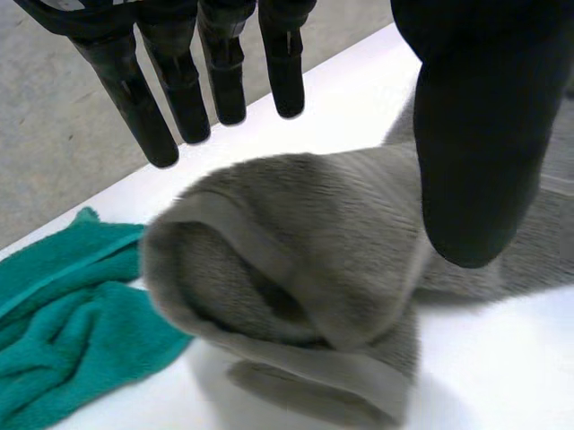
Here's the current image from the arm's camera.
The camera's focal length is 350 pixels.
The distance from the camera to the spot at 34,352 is 0.24m.
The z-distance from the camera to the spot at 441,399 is 0.16m.
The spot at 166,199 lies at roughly 0.47m from the camera.
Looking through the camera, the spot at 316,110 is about 0.52m away.
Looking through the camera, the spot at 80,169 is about 0.60m away.
